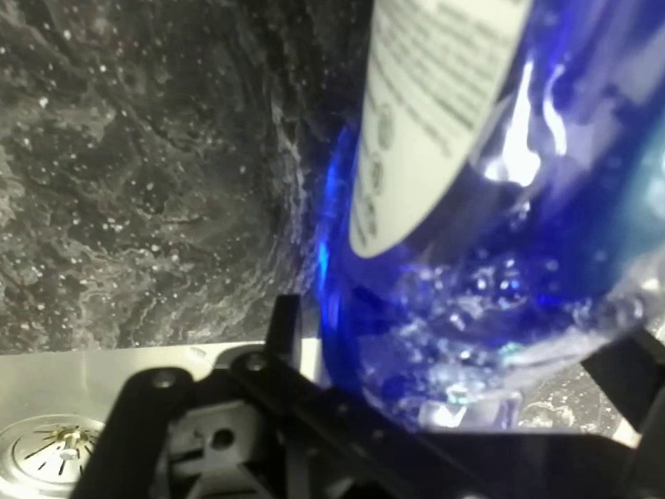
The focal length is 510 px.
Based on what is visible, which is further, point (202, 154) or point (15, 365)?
point (15, 365)

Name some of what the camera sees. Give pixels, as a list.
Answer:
- soap [462, 277]
- sink [111, 376]

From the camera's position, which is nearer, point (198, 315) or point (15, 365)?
point (198, 315)

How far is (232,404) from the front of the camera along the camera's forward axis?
11.2 cm

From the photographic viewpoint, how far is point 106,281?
184 millimetres

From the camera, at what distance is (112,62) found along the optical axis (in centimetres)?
14.5

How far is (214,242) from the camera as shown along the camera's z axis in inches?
7.13

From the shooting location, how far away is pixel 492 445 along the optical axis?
91 mm

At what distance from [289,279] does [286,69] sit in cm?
7.6

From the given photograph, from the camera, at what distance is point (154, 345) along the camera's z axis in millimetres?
203

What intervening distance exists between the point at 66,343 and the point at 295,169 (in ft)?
0.36

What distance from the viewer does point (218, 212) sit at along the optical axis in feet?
0.57

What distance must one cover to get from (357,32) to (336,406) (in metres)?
0.11

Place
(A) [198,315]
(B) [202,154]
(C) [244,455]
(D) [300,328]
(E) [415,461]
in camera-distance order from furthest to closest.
1. (A) [198,315]
2. (B) [202,154]
3. (D) [300,328]
4. (C) [244,455]
5. (E) [415,461]

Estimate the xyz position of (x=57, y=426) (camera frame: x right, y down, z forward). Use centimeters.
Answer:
(-22.4, 14.5, 42.8)

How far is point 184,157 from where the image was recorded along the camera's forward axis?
163 millimetres

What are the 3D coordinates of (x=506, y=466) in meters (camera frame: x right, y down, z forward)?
(0.029, 0.036, 0.085)

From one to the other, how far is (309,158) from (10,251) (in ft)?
0.34
